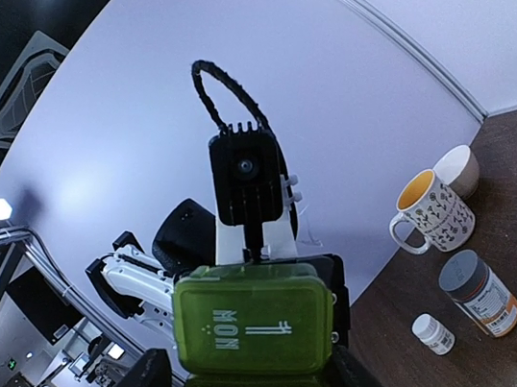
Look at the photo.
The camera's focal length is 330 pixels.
<question>From the camera's view, is it false that the patterned mug is to the left of the gripper?</question>
<answer>yes</answer>
<question>A scan reads the image's pixels row by row starting from the top. Which does it reach first, the white bottle located at (430, 331) or the patterned mug?</question>
<answer>the patterned mug</answer>
<question>Seen from the camera, to align the gripper with the white bottle located at (430, 331), should I move the gripper left or right?</question>
<answer>right</answer>
<question>The patterned mug lands on which side, right or left, if the image is flipped side-to-side?</question>
<answer>left</answer>
